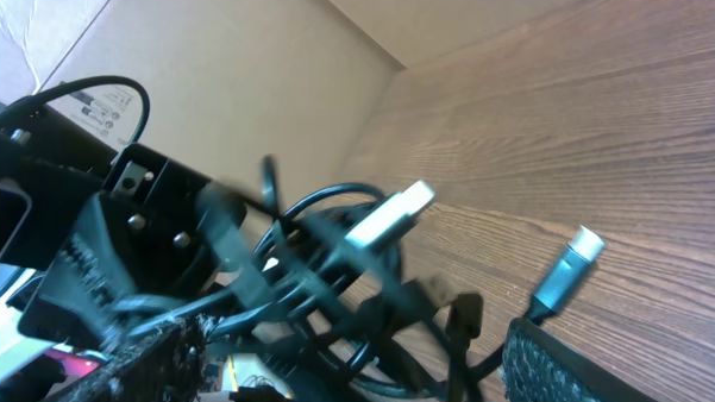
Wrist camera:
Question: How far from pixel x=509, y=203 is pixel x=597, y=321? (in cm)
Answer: around 19.1 cm

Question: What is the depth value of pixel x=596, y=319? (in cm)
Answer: around 35.0 cm

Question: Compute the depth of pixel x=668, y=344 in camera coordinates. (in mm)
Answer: around 299 mm

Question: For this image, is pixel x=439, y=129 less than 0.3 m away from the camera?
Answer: no

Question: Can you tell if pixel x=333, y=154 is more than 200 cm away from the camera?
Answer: no

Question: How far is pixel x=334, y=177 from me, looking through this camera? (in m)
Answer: around 1.087 m

